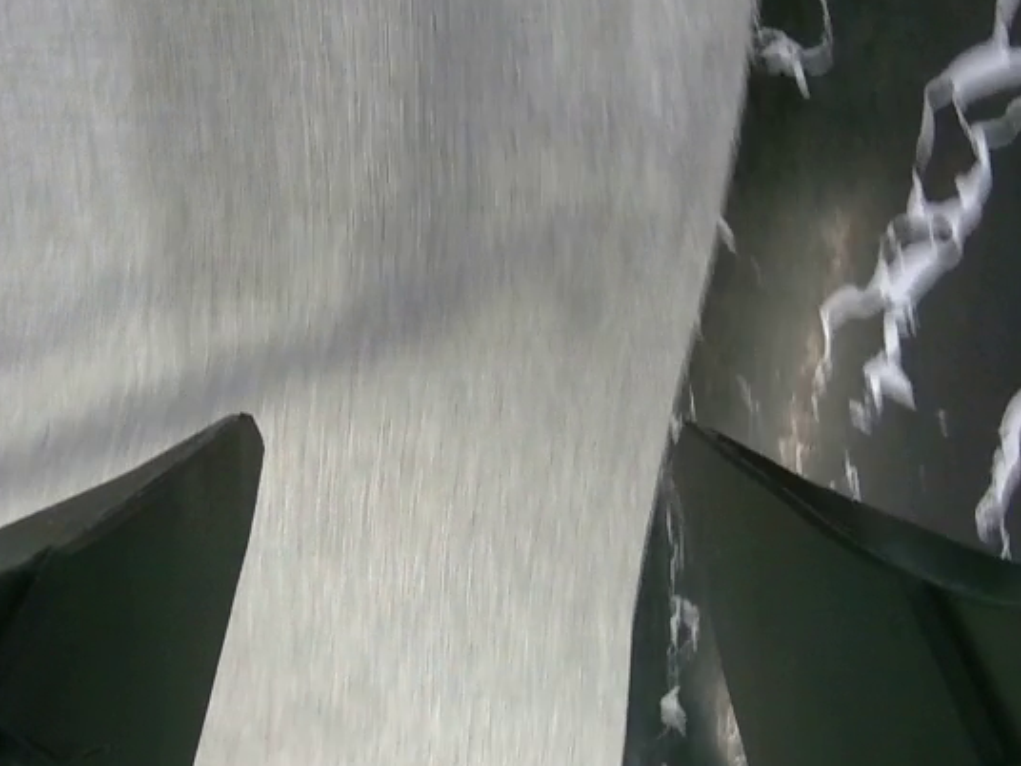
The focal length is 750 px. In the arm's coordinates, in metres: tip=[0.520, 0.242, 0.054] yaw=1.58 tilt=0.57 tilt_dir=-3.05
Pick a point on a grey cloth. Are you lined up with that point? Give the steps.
Grey cloth: pixel (343, 159)
Going straight down, the gripper lands at: (470, 374)
Error right in the picture ≈ -0.028 m
Error up in the picture ≈ 0.053 m
Picture right, in the arm's axes = (cos(yaw), sin(yaw)) = (cos(1.58), sin(1.58)) = (-0.009, 1.000)
Picture up, in the arm's axes = (-sin(yaw), cos(yaw)) = (-1.000, -0.009)
Move = error right × picture right + error up × picture up = -0.028 × (-0.009, 1.000) + 0.053 × (-1.000, -0.009) = (-0.053, -0.028) m
Target = tip + move = (0.520, 0.242) + (-0.053, -0.028) = (0.467, 0.214) m
Length of the move = √((-0.053)² + (-0.028)²) = 0.060 m
Lined up (within 0.02 m)? 0.060 ≥ 0.02, so no
